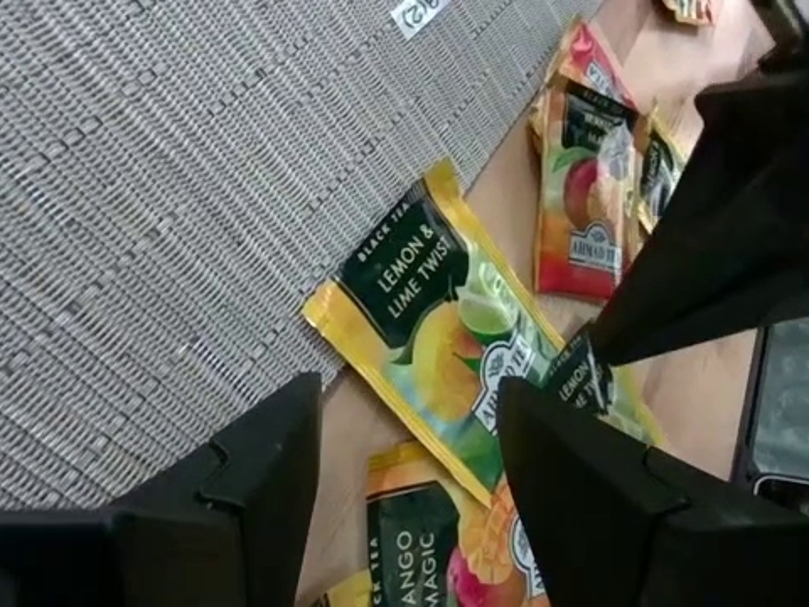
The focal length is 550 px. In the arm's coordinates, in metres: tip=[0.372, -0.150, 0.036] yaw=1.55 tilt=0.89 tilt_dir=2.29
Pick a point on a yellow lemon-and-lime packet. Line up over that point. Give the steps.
Yellow lemon-and-lime packet: at (437, 321)
Going straight down, the gripper lands at: (337, 407)
Error right in the picture ≈ 0.030 m
Error up in the picture ≈ 0.023 m
Picture right, in the arm's axes = (cos(yaw), sin(yaw)) = (cos(1.55), sin(1.55)) = (0.021, 1.000)
Picture up, in the arm's axes = (-sin(yaw), cos(yaw)) = (-1.000, 0.021)
Move = error right × picture right + error up × picture up = 0.030 × (0.021, 1.000) + 0.023 × (-1.000, 0.021) = (-0.022, 0.030) m
Target = tip + move = (0.372, -0.150) + (-0.022, 0.030) = (0.350, -0.120) m
Distance to move = √((-0.022)² + 0.030²) = 0.037 m
Lined up before moving (within 0.02 m)? 0.037 ≥ 0.02, so no
